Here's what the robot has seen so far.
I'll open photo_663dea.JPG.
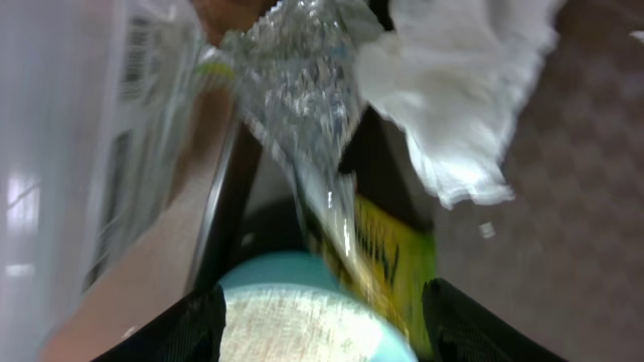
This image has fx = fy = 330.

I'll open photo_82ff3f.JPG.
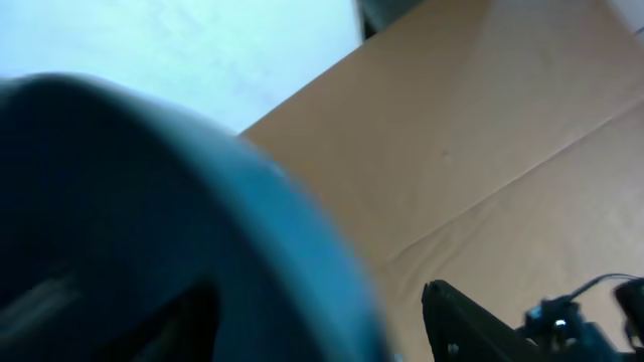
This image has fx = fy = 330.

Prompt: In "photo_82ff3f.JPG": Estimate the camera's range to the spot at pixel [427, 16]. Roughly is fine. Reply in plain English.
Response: Looks like 67 cm.

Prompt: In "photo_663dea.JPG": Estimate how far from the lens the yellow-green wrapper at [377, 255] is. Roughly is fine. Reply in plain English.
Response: The yellow-green wrapper at [377, 255] sits about 13 cm away.

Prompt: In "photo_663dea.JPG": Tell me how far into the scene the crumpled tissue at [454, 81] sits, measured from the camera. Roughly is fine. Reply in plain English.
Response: 12 cm.

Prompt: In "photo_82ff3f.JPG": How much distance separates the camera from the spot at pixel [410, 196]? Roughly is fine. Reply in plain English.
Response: That's 68 cm.

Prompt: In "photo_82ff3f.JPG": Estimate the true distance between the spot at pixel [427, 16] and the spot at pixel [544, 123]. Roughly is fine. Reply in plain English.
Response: Best guess: 32 cm.

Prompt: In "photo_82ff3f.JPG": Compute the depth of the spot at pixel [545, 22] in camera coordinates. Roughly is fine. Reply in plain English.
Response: I'd say 63 cm.

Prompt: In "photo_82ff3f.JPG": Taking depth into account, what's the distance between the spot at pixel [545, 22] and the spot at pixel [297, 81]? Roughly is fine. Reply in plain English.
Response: Close to 50 cm.

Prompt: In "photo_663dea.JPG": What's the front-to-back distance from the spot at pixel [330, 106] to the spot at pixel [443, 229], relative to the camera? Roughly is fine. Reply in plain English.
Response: Roughly 3 cm.

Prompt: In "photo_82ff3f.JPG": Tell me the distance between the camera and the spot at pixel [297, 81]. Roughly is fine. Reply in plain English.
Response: Approximately 67 cm.

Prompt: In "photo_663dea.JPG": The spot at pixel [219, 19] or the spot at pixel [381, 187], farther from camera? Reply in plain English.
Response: I think the spot at pixel [381, 187].

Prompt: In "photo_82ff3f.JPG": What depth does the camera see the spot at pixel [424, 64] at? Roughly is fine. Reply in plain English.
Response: 67 cm, roughly.

